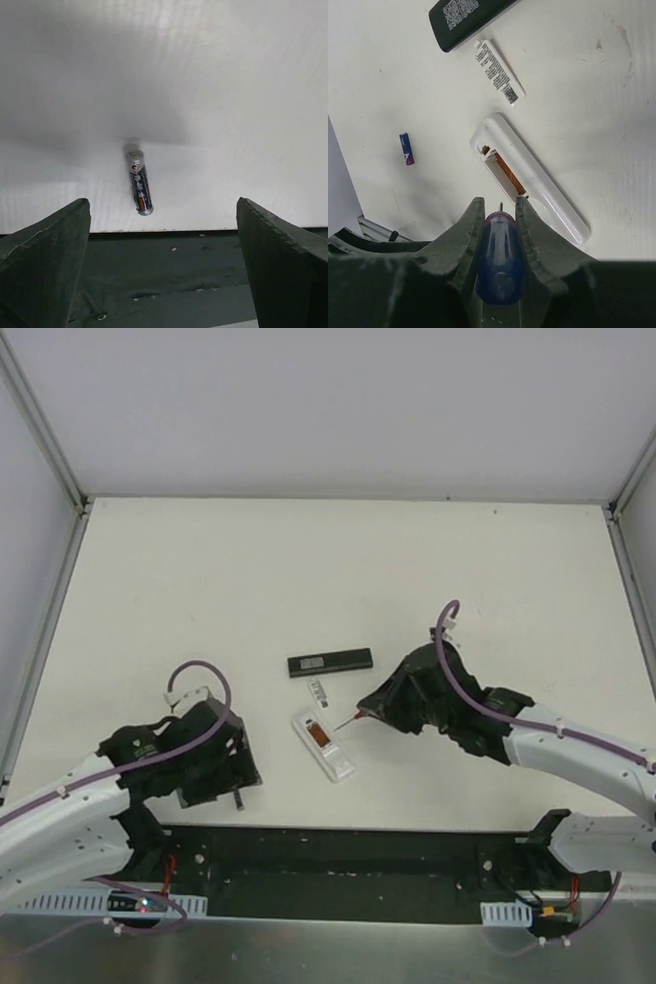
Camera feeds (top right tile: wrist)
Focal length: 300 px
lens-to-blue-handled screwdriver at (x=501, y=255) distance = 9.9cm
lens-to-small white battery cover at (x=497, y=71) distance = 24.4cm
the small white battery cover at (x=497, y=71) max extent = 5.8cm
